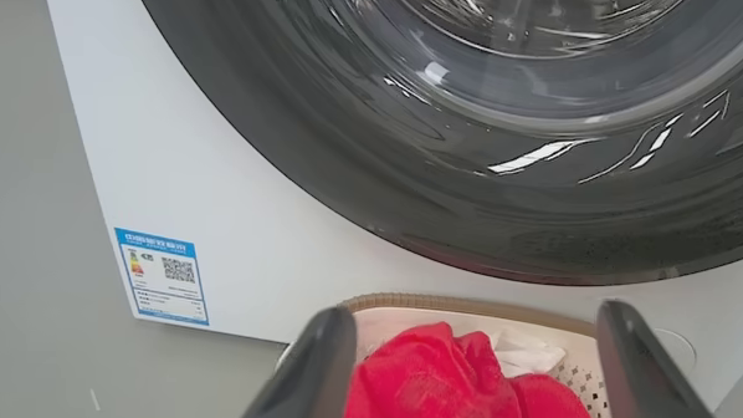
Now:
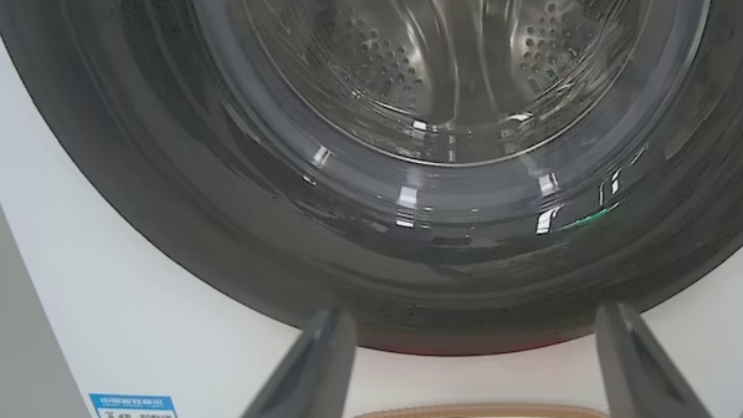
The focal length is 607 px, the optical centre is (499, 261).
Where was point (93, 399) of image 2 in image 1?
[118, 234]
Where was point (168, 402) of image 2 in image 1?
[191, 249]
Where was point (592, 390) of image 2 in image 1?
hidden
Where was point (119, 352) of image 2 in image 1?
[150, 190]
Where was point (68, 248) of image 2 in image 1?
[113, 71]
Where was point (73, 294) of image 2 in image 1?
[112, 121]
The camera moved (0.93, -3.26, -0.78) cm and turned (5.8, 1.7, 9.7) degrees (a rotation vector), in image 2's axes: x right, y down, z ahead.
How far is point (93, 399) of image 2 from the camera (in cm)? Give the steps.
In image 1: (118, 234)
Lens distortion: too large to triangulate
Estimated depth ~ 50.8 cm
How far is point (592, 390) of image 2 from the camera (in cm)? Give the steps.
In image 1: hidden, so can't triangulate
Estimated depth ~ 54.5 cm
